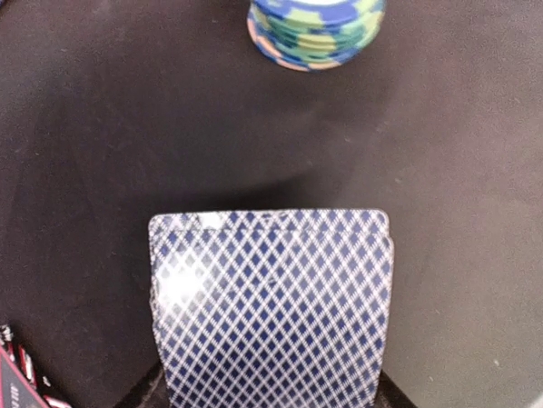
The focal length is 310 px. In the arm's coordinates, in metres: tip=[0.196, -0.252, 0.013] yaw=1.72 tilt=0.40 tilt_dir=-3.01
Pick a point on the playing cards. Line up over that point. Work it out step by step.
Playing cards: pixel (270, 319)
Spot straight below the gripper: (266, 358)
Gap right in the picture ≈ 0.000 m
Gap up in the picture ≈ 0.028 m
Picture right, in the arm's axes = (cos(yaw), sin(yaw)) = (cos(1.72), sin(1.72)) = (-0.149, 0.989)
Picture up, in the arm's axes = (-sin(yaw), cos(yaw)) = (-0.989, -0.149)
Move = gap right × picture right + gap up × picture up = 0.000 × (-0.149, 0.989) + 0.028 × (-0.989, -0.149) = (-0.028, -0.004) m
Goal = tip + move = (0.196, -0.252) + (-0.028, -0.004) = (0.168, -0.256) m
Length of the move = √((-0.028)² + (-0.004)²) = 0.028 m
Lined up before moving (within 0.02 m)? 0.028 ≥ 0.02, so no
